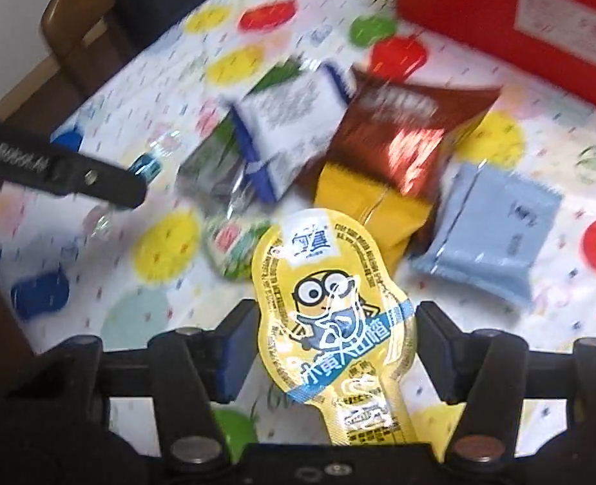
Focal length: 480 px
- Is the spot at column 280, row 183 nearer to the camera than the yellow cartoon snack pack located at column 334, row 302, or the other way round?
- the yellow cartoon snack pack located at column 334, row 302
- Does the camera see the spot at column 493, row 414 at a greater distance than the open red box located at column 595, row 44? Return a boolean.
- false
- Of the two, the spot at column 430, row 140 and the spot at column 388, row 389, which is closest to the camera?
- the spot at column 388, row 389
